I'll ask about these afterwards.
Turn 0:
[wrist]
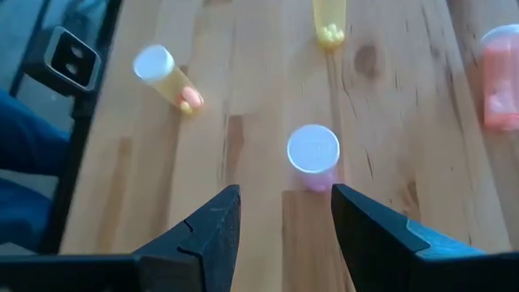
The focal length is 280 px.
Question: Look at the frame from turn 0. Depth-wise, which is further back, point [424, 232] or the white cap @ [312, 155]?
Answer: The white cap @ [312, 155]

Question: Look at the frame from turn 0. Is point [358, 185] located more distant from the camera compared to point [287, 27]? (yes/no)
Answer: No

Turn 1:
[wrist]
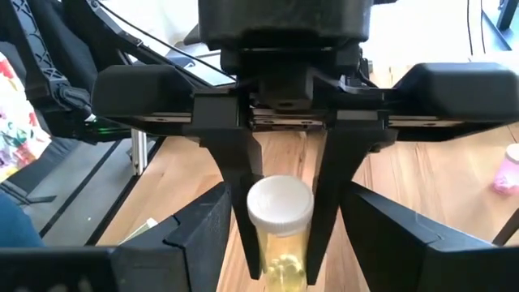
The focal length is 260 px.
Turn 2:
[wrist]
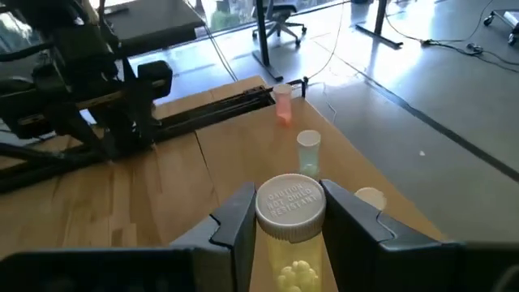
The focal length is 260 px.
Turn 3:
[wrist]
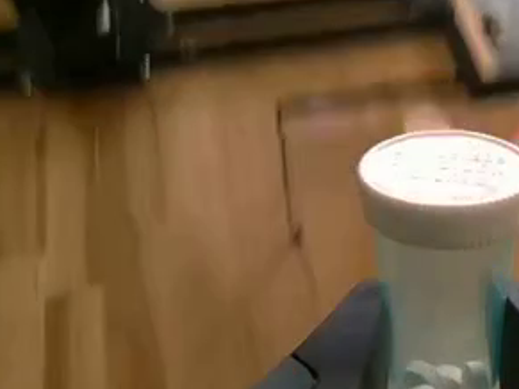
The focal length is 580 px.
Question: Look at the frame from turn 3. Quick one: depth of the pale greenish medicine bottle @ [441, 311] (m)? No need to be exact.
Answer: 0.08 meters

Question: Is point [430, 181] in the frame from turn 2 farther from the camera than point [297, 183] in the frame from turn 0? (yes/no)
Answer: Yes

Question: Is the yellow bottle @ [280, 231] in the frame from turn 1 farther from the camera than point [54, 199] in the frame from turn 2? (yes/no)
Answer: No

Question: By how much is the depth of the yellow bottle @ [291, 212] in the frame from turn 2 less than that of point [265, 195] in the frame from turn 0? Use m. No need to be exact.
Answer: 0.11 meters

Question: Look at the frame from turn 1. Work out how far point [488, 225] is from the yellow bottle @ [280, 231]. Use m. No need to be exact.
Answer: 0.31 meters

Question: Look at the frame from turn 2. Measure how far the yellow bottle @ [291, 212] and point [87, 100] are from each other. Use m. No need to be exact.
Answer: 0.32 meters

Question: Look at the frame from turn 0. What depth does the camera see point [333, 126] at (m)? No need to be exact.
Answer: 0.21 meters

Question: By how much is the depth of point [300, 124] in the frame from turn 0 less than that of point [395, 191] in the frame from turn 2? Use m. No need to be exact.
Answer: 0.09 meters

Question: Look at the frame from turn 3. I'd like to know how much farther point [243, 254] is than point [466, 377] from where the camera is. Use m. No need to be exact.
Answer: 0.42 meters

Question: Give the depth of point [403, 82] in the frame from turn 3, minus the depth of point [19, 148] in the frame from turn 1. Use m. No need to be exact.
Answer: -0.82 meters

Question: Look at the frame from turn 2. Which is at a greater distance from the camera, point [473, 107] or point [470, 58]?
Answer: Point [470, 58]

